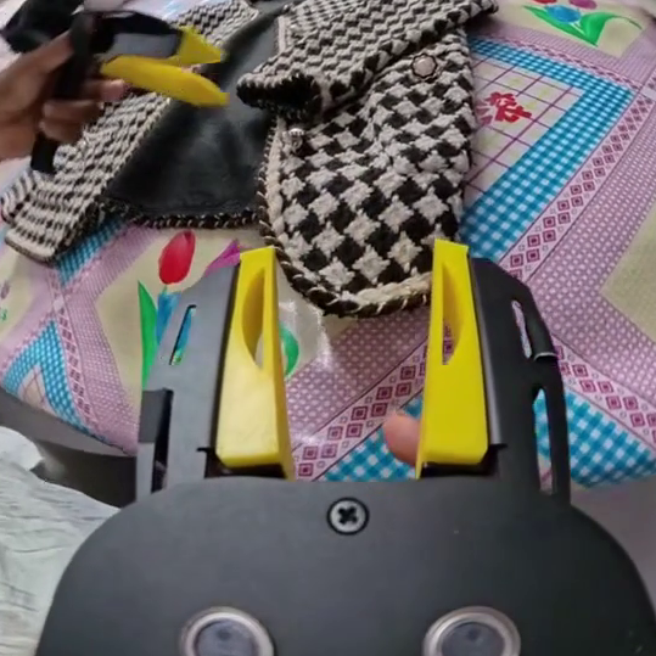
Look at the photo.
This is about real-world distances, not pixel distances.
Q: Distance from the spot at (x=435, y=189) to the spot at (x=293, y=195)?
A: Roughly 0.079 m
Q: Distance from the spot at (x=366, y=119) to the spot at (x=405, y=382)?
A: Roughly 0.170 m
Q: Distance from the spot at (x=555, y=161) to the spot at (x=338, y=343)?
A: Roughly 0.176 m
